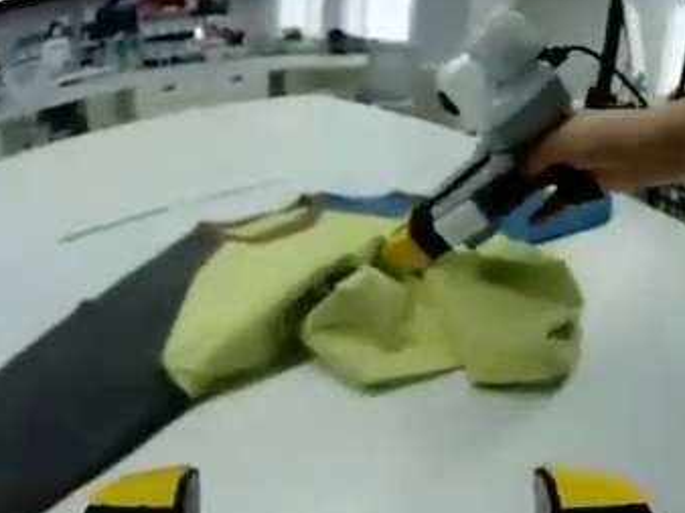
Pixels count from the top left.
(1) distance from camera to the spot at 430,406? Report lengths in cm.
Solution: Around 22.1 centimetres.
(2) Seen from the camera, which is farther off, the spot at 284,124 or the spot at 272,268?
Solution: The spot at 284,124.
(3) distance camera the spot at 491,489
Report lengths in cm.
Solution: Around 17.3 centimetres.
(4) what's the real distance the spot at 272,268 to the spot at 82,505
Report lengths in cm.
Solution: Around 22.1 centimetres.
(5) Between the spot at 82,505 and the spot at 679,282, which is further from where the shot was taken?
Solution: The spot at 679,282.
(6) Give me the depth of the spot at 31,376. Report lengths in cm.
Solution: Around 21.9 centimetres.
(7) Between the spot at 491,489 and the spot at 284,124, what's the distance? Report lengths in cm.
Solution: Around 76.5 centimetres.
